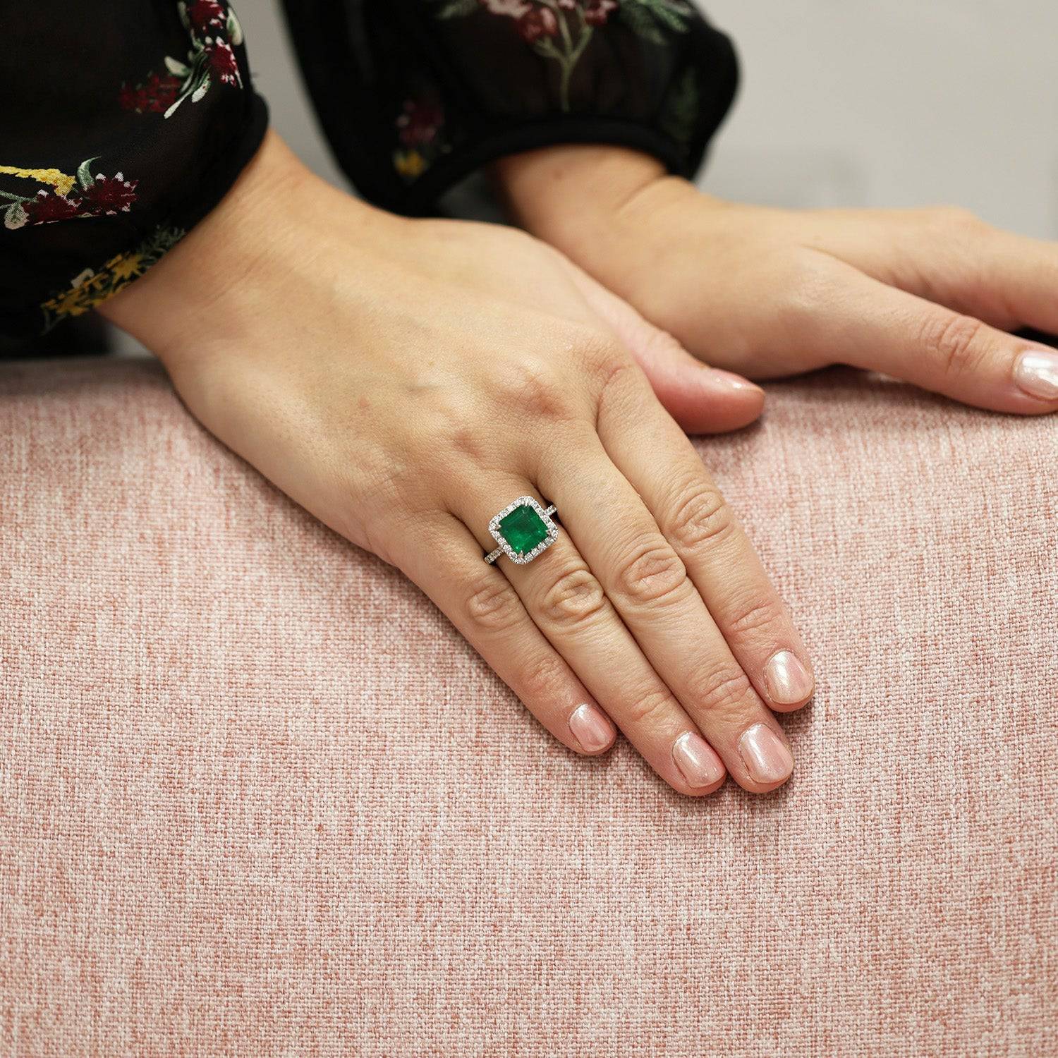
The emerald ring at (x=523, y=530) lies at roughly 0.304 metres from the camera.
The depth of point (x=1002, y=467) is 0.312 metres.
A straight line from the emerald ring at (x=523, y=530) to point (x=1002, y=467) would be 0.108 metres long.
The z-distance from the camera to point (x=86, y=490) is 0.323 metres.
Point (x=415, y=872) lies at a distance from point (x=86, y=490) of about 0.116 metres.
The distance between the lens and point (x=415, y=872) is 0.299 metres.
The distance from the camera to point (x=96, y=897) comes out to 0.299 metres.
